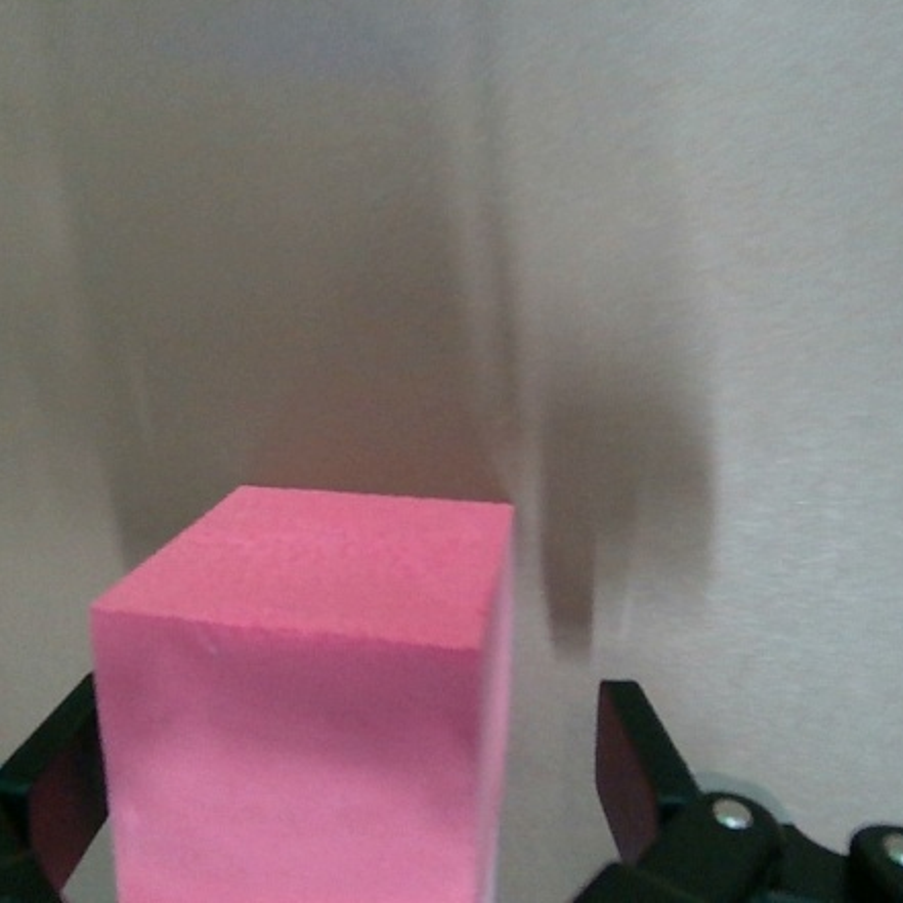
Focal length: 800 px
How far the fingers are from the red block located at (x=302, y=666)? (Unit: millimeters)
62 millimeters
